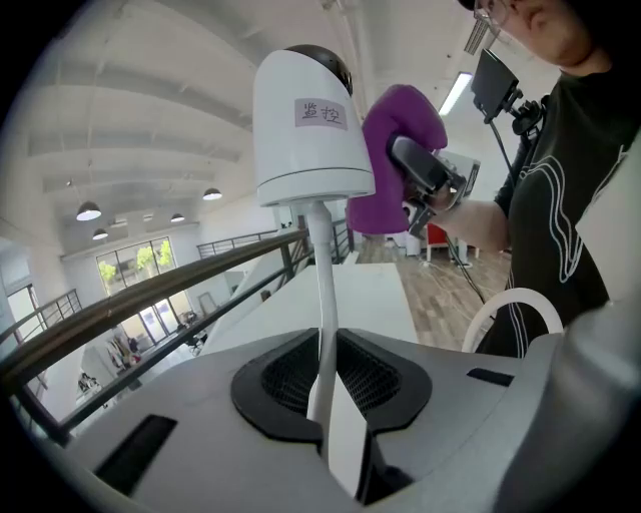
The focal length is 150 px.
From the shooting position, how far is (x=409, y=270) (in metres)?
2.893

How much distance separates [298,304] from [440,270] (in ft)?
9.927

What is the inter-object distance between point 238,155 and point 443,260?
6.679m

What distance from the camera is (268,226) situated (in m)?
5.143

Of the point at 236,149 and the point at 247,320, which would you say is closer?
the point at 247,320

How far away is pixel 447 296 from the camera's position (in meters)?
1.802

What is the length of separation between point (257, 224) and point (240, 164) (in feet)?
7.477

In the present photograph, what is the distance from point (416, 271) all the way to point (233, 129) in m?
5.440

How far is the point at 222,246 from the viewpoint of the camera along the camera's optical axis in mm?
6022

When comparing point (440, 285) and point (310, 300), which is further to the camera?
point (440, 285)

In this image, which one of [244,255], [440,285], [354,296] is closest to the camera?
[354,296]

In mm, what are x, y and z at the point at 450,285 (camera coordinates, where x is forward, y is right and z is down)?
(2008, 2037, 473)

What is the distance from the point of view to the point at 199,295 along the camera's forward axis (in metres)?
6.041

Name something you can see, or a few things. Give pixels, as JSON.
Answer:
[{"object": "cloth", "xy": [376, 180]}, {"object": "thin white cord", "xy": [323, 291]}]

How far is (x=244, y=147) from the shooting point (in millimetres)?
3830

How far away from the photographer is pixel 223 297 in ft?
21.413

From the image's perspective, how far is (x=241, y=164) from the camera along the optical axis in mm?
4488

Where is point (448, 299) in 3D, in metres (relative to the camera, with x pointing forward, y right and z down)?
(1.740, 1.749, 0.610)
